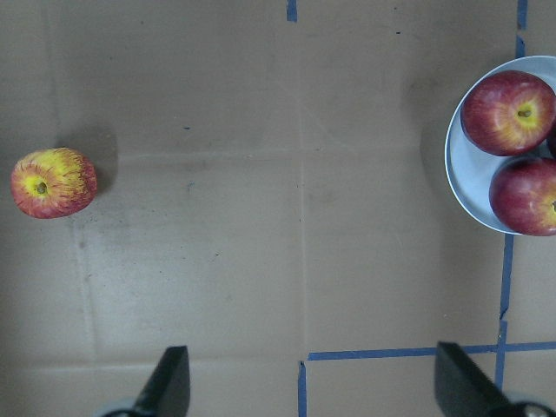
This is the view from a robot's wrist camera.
> Tell me which of pixel (485, 94) and pixel (437, 384) is more distant from the lens.
(A) pixel (437, 384)
(B) pixel (485, 94)
(B) pixel (485, 94)
> Tell me which of pixel (186, 394) and pixel (97, 257) is more distant from the lens.
(A) pixel (97, 257)
(B) pixel (186, 394)
(A) pixel (97, 257)
> From where this photo was taken, how far away is pixel (143, 174)?
(A) 435 mm
(B) 764 mm
(A) 435 mm
> Give me the depth of pixel (33, 321).
(A) 2181 mm
(B) 464 mm
(C) 1302 mm
(D) 777 mm
(B) 464 mm
> Report the depth value at pixel (384, 175).
(A) 1909 mm
(B) 914 mm
(C) 437 mm
(D) 3989 mm
(C) 437 mm
